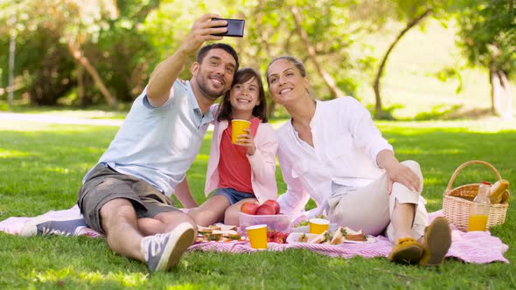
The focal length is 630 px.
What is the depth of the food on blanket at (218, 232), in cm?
428.9
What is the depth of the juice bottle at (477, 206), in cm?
468.8
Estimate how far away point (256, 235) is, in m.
3.943
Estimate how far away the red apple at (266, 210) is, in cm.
453.5
